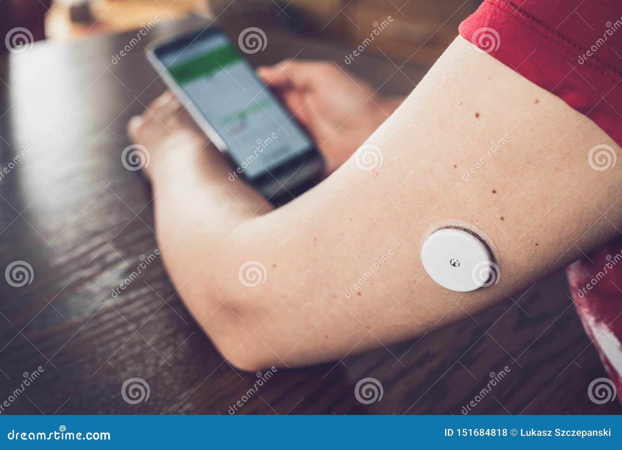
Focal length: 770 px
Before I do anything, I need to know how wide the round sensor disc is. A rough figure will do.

Approx. 0.03 m.

